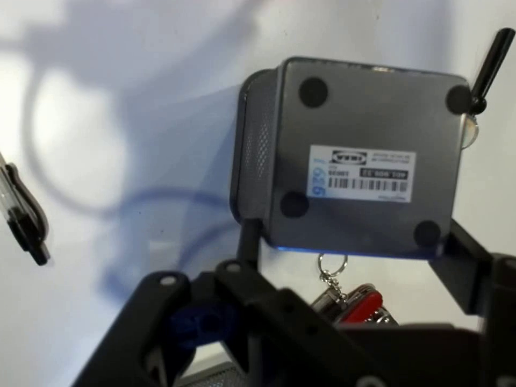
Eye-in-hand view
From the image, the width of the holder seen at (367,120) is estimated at 0.067 metres.
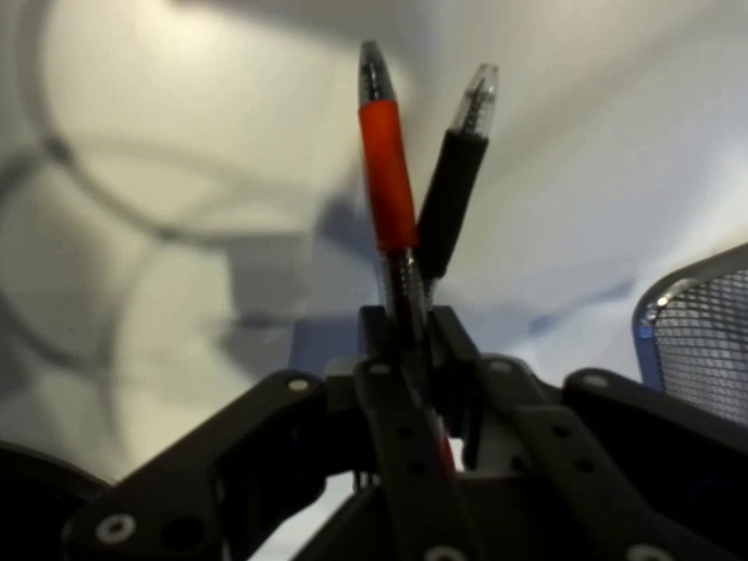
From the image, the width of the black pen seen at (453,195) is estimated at 0.011 metres.
